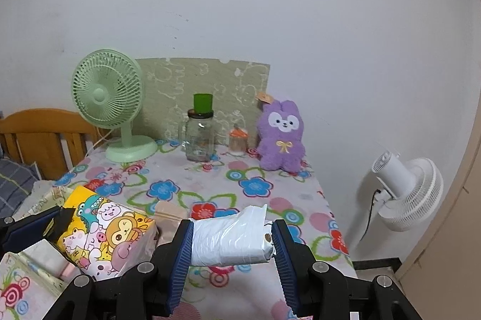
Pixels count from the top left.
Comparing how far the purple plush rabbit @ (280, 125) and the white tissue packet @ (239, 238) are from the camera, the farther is the purple plush rabbit.
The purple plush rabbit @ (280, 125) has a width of 4.7 inches.
